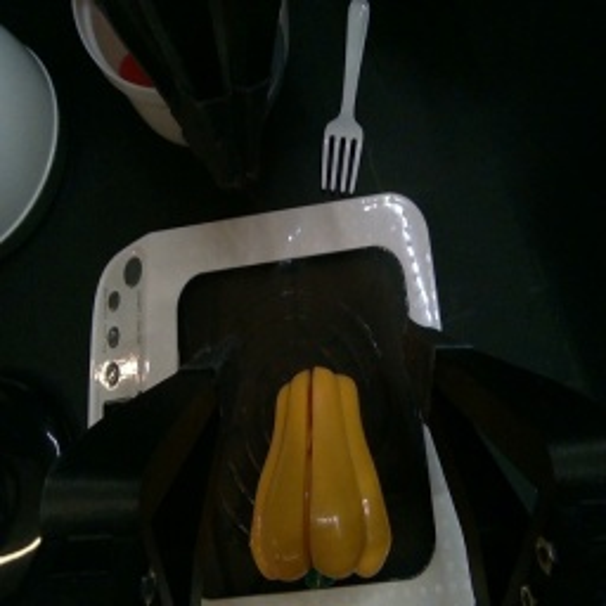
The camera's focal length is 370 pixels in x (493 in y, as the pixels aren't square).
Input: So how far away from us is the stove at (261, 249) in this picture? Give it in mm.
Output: 190 millimeters
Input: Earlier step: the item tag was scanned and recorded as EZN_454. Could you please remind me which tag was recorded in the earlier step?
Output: EZN_454
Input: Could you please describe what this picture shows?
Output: A dimly lit view from above shows a yellow, pepper-like object on a white-framed black panel between dark gripper fingers, with a white fork and white bowl-like containers nearby on a dark surface.
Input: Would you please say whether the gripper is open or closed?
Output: It is open
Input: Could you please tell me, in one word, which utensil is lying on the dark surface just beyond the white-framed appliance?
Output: Fork
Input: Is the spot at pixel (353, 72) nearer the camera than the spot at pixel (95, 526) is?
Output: No
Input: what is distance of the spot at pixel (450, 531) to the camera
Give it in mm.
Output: 160 millimeters
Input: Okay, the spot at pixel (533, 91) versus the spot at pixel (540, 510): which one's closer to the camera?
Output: The spot at pixel (540, 510)
